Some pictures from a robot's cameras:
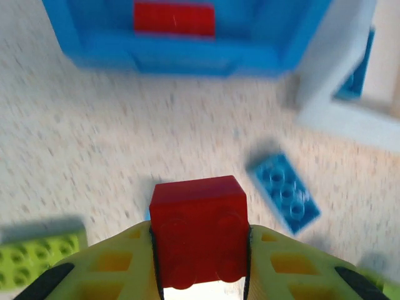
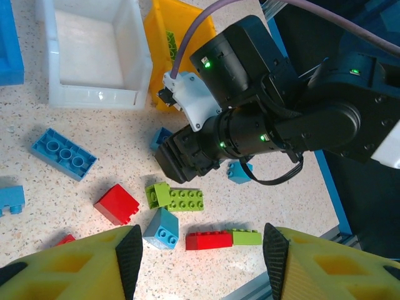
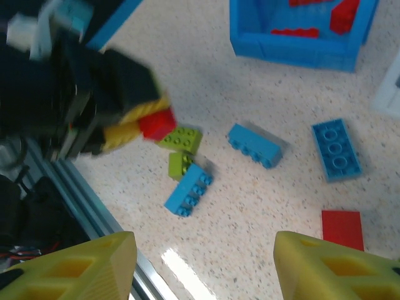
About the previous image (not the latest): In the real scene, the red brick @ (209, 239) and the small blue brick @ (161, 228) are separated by 81 mm, point to point.
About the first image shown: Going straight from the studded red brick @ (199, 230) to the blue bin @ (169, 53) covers 118 mm.
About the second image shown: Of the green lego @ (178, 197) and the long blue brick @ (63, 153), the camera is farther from the green lego.
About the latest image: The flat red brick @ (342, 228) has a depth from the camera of 220 mm.
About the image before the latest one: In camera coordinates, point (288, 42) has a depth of 767 mm.
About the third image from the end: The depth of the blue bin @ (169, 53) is 155 mm.
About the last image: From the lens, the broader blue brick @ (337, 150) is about 256 mm away.
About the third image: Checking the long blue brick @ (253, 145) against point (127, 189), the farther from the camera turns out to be point (127, 189).
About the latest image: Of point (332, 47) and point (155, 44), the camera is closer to point (332, 47).
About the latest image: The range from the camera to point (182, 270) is 292 mm.
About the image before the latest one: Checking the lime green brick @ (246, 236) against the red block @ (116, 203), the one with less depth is the red block.
